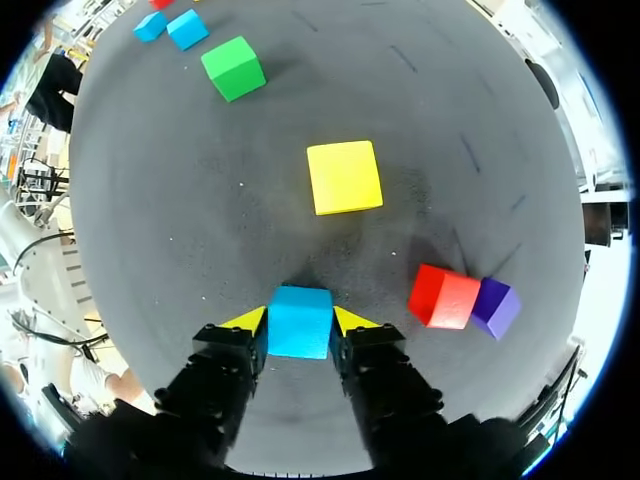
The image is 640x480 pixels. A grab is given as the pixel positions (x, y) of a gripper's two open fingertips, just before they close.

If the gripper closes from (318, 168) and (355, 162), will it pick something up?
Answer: No

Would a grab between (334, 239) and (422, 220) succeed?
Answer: No

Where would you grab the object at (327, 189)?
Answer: [[291, 191], [385, 179]]

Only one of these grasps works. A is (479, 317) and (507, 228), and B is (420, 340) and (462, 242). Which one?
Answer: B

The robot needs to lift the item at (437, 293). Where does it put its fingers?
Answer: [[411, 330], [451, 247]]

